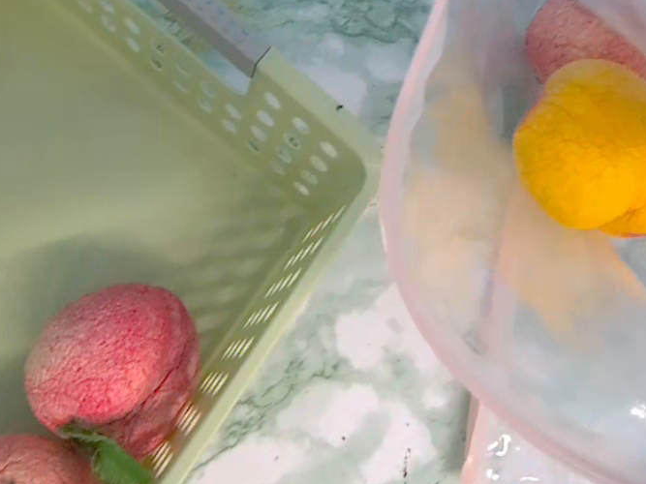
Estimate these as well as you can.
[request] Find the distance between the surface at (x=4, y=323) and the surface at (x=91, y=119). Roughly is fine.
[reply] 10 cm
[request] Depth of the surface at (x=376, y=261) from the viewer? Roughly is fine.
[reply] 34 cm
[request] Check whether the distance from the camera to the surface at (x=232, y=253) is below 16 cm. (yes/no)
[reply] no
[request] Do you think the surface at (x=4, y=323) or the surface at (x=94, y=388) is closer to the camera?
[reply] the surface at (x=94, y=388)
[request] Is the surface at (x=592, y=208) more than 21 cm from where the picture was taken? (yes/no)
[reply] yes
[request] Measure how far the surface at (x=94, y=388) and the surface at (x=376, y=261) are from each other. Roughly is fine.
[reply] 15 cm
